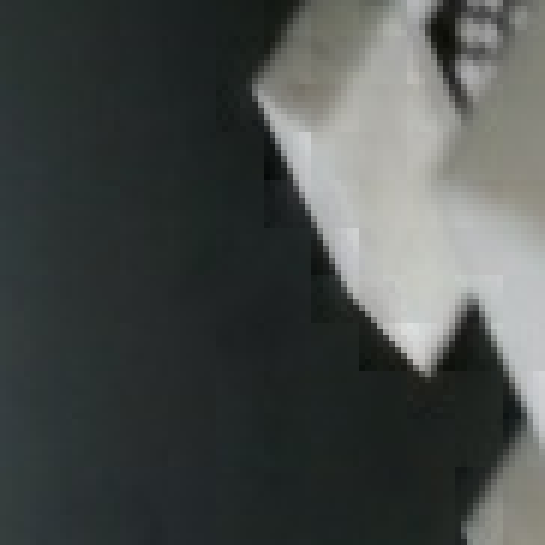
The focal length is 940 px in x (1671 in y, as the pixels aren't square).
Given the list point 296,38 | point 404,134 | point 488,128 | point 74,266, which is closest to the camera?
point 488,128

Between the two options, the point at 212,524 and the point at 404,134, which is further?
the point at 212,524

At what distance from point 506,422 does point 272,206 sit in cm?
6.4

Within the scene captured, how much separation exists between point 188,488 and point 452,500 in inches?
2.52

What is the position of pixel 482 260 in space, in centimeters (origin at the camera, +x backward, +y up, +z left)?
(-10.2, 0.1, -2.3)

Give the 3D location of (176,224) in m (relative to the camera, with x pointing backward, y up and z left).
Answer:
(-0.212, 0.006, 0.021)

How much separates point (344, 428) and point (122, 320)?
5.4 cm

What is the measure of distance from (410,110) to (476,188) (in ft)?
0.20

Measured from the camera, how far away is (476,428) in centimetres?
22.5

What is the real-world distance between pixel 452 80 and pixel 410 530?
9.2 cm

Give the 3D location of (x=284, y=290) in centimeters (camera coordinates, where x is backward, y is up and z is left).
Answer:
(-21.6, -0.2, -0.3)

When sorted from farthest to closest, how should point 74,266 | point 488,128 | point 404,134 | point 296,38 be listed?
point 74,266
point 296,38
point 404,134
point 488,128

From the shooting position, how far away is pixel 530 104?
0.10 metres

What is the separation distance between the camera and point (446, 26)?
15.5 centimetres

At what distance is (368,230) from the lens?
0.16 meters

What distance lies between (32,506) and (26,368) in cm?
2.1

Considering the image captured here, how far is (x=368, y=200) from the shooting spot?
15.8cm

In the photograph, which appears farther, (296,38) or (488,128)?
(296,38)

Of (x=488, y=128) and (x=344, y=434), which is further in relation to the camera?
(x=344, y=434)

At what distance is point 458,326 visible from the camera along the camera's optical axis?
21.9 cm

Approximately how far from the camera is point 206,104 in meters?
0.21

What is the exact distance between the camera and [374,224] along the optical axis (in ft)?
0.52

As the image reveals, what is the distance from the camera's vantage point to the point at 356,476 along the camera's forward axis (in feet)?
0.75
